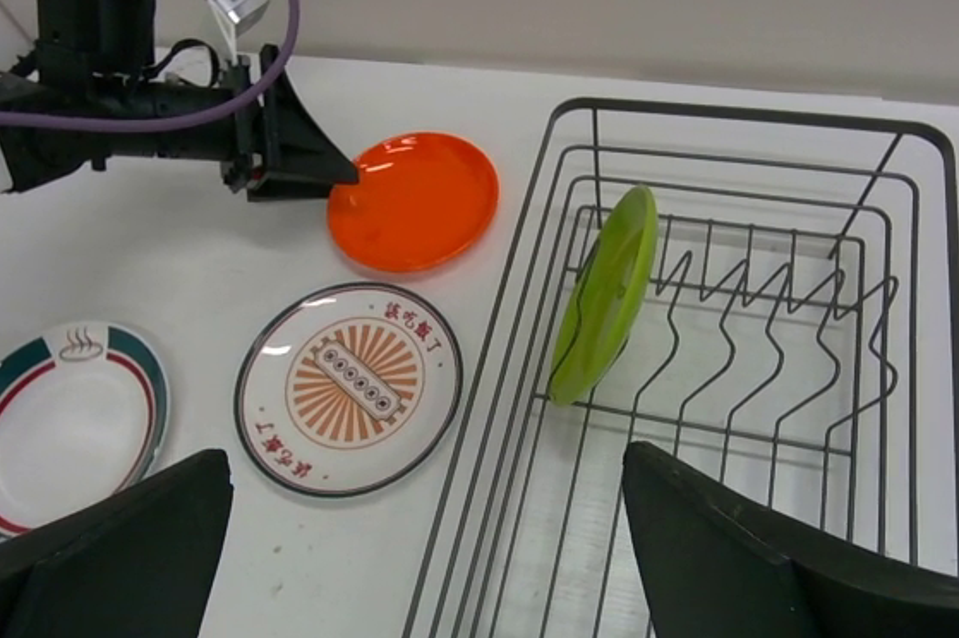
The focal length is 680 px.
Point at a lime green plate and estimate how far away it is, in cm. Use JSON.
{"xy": [604, 292], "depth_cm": 42.7}
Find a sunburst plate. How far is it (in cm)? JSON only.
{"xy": [349, 386], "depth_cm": 52.4}
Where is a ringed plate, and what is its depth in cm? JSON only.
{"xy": [54, 427], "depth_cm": 55.5}
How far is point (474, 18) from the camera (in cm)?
62.8
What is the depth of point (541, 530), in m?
0.46
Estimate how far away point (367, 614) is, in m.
0.45
